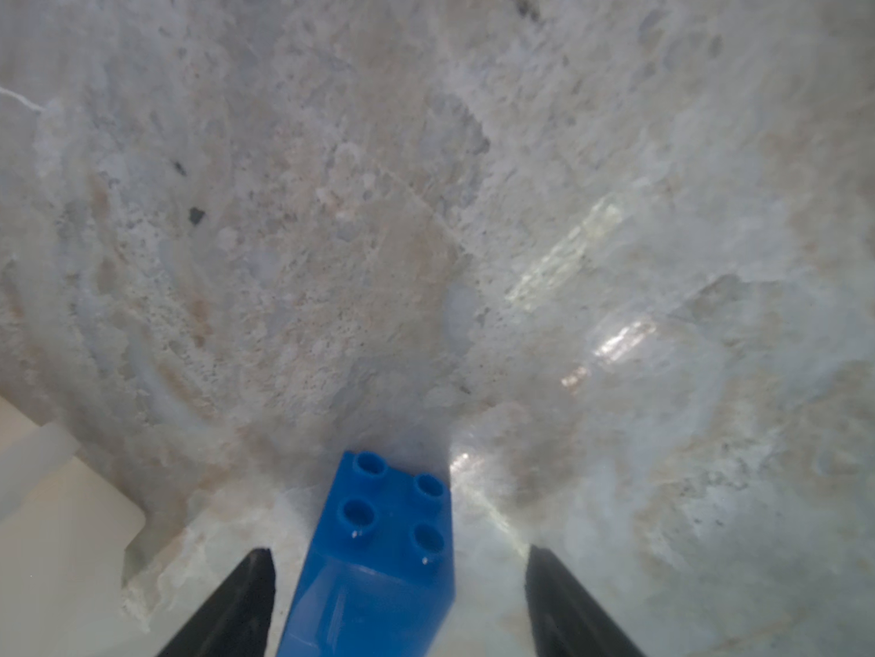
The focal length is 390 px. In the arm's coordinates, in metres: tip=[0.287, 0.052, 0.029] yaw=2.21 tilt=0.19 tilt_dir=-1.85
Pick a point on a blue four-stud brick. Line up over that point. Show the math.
Blue four-stud brick: at (371, 578)
Spot straight below the gripper: (411, 571)
Gap right in the image ≈ -0.006 m
Gap up in the image ≈ 0.011 m
Image right, in the arm's axes = (cos(yaw), sin(yaw)) = (cos(2.21), sin(2.21)) = (-0.597, 0.803)
Image up, in the arm's axes = (-sin(yaw), cos(yaw)) = (-0.803, -0.597)
Move = gap right · image right + gap up · image up = -0.006 · (-0.597, 0.803) + 0.011 · (-0.803, -0.597) = (-0.005, -0.011) m
Target = tip + move = (0.287, 0.052) + (-0.005, -0.011) = (0.282, 0.041) m
Length of the move = √((-0.005)² + (-0.011)²) = 0.012 m
Lined up before moving (within 0.02 m)? 0.012 < 0.02, so yes
